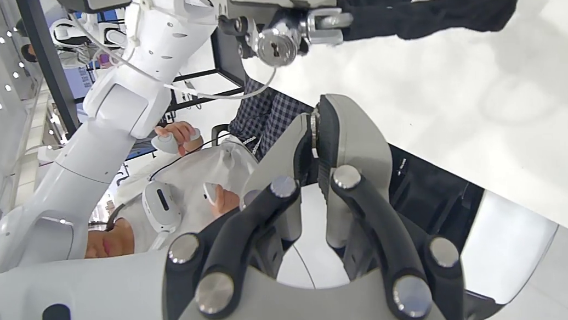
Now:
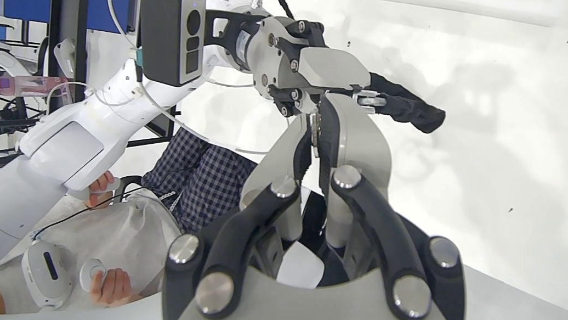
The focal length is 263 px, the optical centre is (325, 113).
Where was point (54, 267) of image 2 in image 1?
[166, 201]
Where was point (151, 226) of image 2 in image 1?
[239, 166]
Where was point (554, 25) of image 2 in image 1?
out of view
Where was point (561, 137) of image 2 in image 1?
out of view
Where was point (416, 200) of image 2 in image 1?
[498, 146]
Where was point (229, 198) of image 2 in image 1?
hidden
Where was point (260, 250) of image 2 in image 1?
on the gripper
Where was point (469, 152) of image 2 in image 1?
out of view
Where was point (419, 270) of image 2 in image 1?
on the gripper
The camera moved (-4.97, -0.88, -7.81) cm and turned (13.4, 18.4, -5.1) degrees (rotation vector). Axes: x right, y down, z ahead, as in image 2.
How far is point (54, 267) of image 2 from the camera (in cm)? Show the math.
In image 1: (166, 201)
Lens distortion: too large to triangulate
Depth ≈ 57.4 cm
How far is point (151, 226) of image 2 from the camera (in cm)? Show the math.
In image 1: (239, 166)
Lens distortion: too large to triangulate
Depth ≈ 76.4 cm
